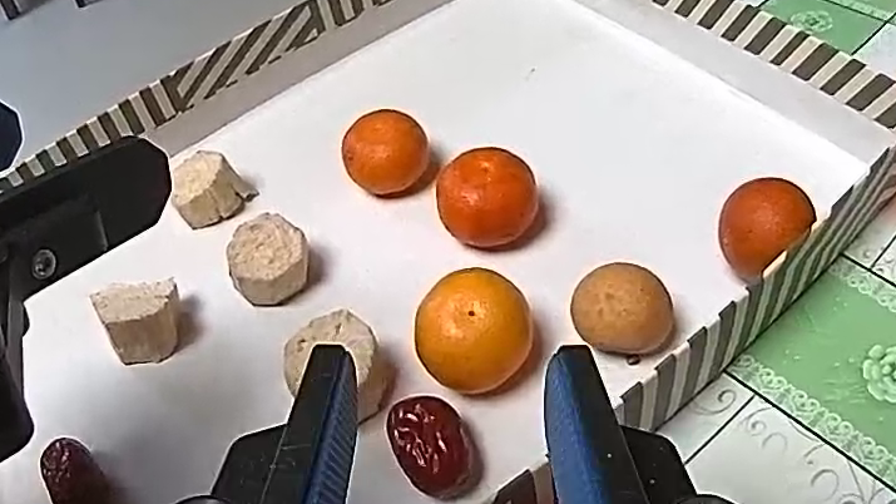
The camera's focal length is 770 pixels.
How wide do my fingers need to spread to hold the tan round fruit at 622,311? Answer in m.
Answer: 0.028
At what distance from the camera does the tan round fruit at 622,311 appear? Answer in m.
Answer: 0.201
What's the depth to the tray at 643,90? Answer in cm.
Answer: 29.9
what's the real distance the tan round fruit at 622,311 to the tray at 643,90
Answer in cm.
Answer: 12.4
